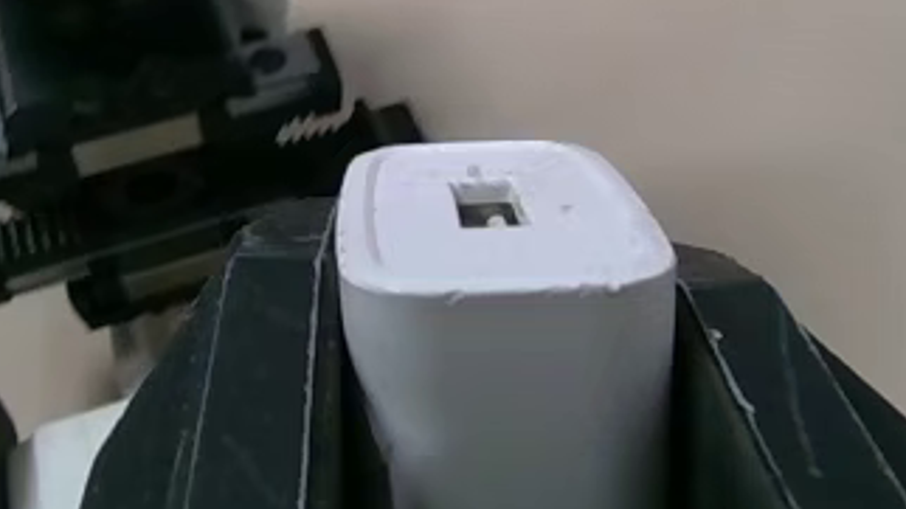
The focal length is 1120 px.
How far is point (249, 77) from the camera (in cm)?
16.8
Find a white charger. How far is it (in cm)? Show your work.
Position in the image: (499, 366)
Edge pixels: (382, 445), (663, 455)
Span in pixels = sqrt((663 - 382)**2 + (455 - 445)**2) = 281 px
True span ~ 1.8 cm
Distance = focal length * true span / span in pixels = 1120 * 1.8 / 281 = 7.2 cm
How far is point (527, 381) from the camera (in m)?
0.068
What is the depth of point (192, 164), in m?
0.179
